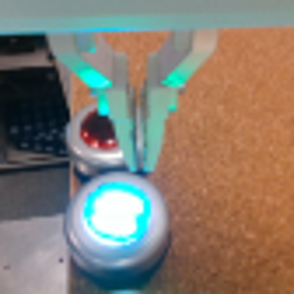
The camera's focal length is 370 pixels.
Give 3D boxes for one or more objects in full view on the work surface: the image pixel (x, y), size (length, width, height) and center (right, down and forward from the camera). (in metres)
- silver dome push light: [117, 225], [0.065, 0.063, 0.045], [-0.018, 0.055, 0.247] m

